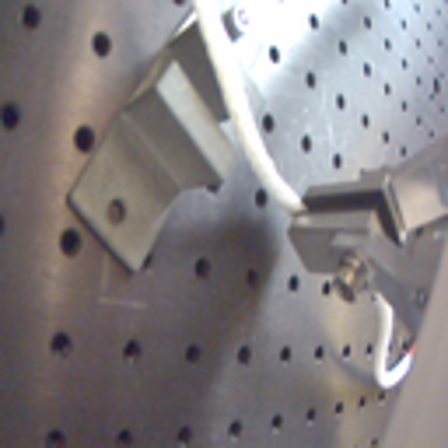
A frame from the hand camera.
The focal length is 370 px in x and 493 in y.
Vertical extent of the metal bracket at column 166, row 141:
3 centimetres
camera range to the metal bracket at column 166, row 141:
11 centimetres
